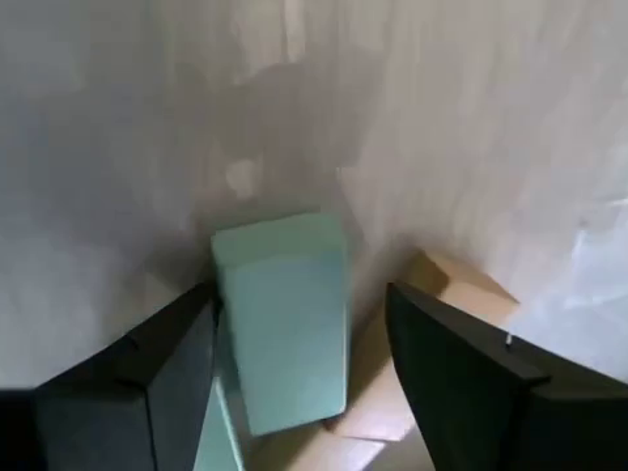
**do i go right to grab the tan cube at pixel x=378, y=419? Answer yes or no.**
yes

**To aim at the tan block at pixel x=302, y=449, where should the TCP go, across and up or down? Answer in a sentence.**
In the wrist camera view, aligning the jaws with the tan block at pixel x=302, y=449 takes a move of 0.004 m to the right and 0.058 m down.

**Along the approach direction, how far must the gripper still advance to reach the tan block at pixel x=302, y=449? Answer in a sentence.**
The forward distance from the fingertips along the gripper's axis to the tan block at pixel x=302, y=449 is 0.010 m.

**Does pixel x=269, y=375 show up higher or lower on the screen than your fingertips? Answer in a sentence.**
Pixel x=269, y=375 is lower in the camera image.

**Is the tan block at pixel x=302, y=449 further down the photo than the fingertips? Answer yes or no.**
Yes.

